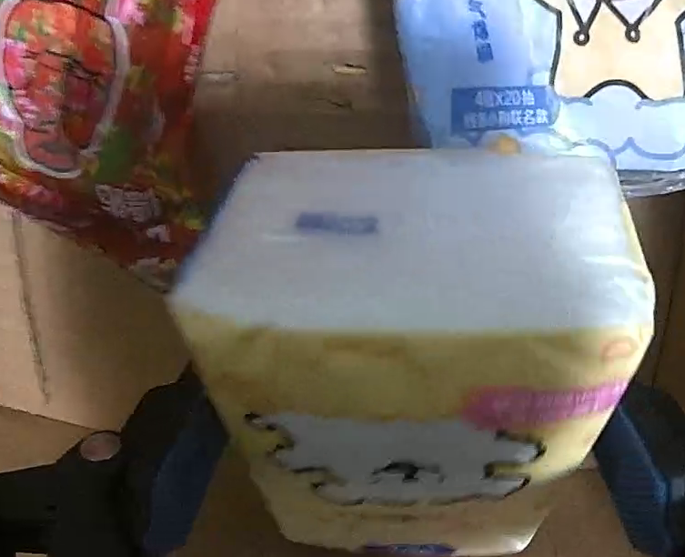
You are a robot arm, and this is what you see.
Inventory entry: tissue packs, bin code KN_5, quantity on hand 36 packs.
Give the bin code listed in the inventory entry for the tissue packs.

The bin code for the tissue packs is KN_5.

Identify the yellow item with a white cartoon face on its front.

a tissue pack

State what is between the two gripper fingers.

a yellow and white pack

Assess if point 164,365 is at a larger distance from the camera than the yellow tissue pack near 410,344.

Yep

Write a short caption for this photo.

A gripper holds a yellow and white tissue pack in front of a red packet and a blue packet on cardboard.

